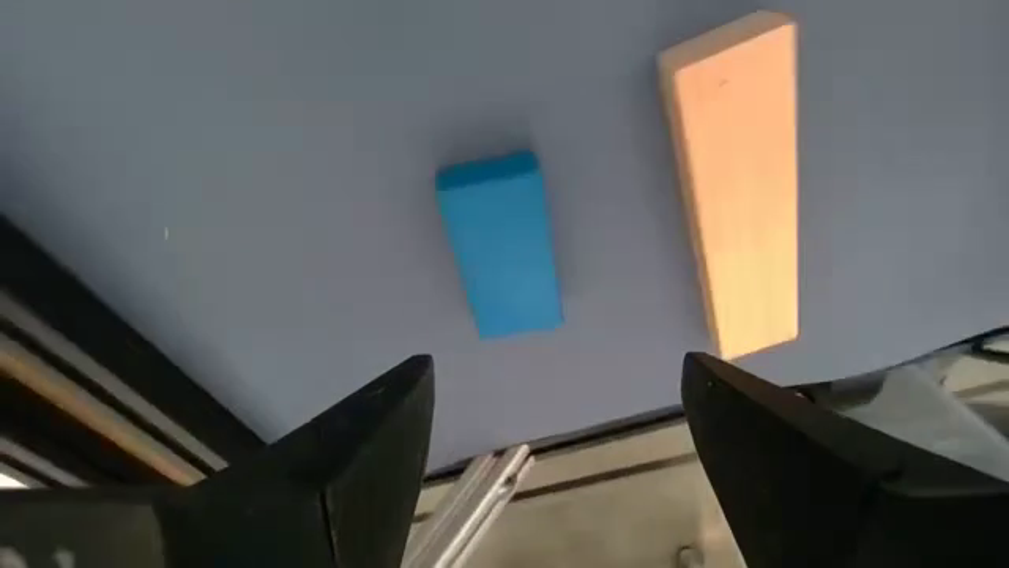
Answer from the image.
### Tell me if the blue block at (x=502, y=243) is wider than 0.05 metres. Return a boolean.
False

### What's the distance from my viewpoint to the blue block at (x=502, y=243)? Report lengths in metres.
0.146 metres

### Looking at this photo, what's the depth of the tan bar at (x=740, y=182)? Report lengths in metres.
0.140 metres

